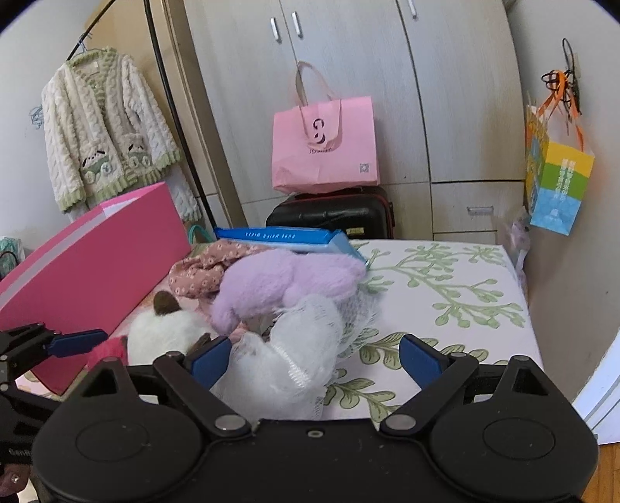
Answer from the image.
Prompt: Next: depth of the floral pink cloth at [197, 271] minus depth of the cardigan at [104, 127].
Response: Approx. -0.537 m

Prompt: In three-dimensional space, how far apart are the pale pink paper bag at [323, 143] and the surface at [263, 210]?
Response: Approx. 0.402 m

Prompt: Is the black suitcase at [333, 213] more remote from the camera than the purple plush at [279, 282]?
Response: Yes

